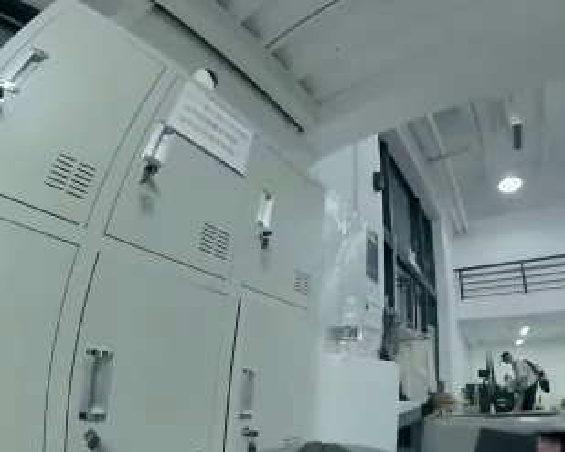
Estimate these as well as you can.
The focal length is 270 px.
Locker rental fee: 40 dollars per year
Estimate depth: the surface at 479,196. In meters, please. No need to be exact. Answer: 5.6
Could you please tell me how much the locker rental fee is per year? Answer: The locker rental fee is 40 dollars per year.
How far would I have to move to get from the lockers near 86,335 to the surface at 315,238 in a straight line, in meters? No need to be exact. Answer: 0.7
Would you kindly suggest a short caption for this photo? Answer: Metal lockers in a bright workspace
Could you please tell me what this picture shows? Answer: It shows a tilted view of pale metal lockers on the left, with a bright, high-ceilinged indoor space on the right where a person is leaning forward in the background.
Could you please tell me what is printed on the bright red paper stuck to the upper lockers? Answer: The paper on the upper lockers is white rather than red, and its printed text is too blurry to read.
